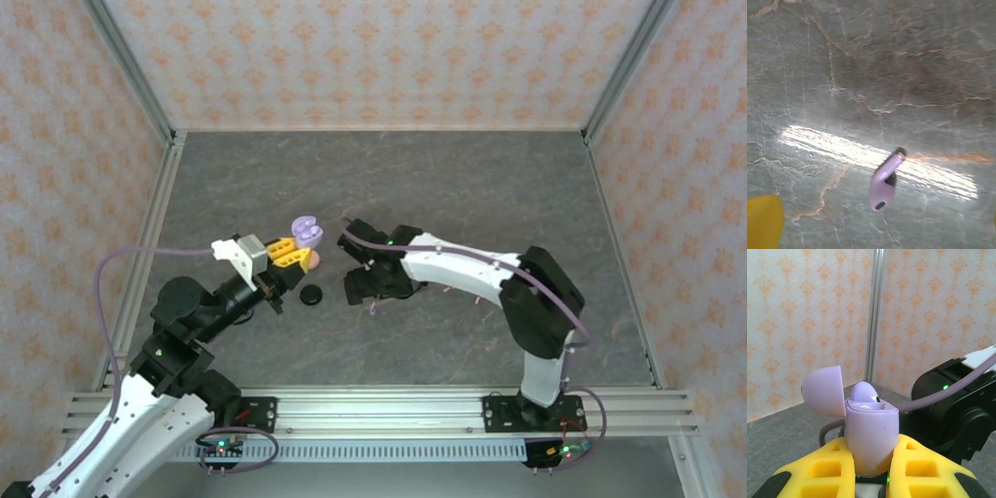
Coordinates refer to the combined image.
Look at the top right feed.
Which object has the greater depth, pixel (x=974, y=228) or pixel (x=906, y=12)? Farther: pixel (x=974, y=228)
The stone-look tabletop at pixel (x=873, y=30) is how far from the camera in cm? 12.5 cm from the camera.
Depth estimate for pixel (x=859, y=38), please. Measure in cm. 12.8 cm, roughly.
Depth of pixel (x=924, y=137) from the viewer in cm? Close to 13.7 cm.
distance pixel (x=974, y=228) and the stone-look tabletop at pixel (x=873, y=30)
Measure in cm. I get 12.1 cm.
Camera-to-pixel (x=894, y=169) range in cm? I'd say 14.2 cm.
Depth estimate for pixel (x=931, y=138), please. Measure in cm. 13.6 cm.
